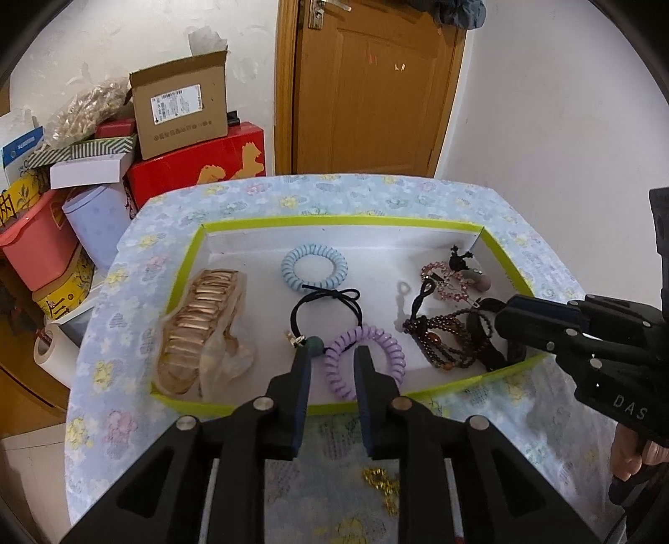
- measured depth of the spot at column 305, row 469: 0.115 m
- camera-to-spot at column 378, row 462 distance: 0.120 m
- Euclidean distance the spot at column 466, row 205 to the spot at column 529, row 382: 0.271 m
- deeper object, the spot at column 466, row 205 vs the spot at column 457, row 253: the spot at column 466, row 205
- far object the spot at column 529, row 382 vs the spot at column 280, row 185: the spot at column 280, row 185
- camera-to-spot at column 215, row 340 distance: 0.110 m
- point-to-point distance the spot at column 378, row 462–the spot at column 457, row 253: 0.198 m
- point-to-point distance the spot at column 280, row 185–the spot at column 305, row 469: 0.313 m
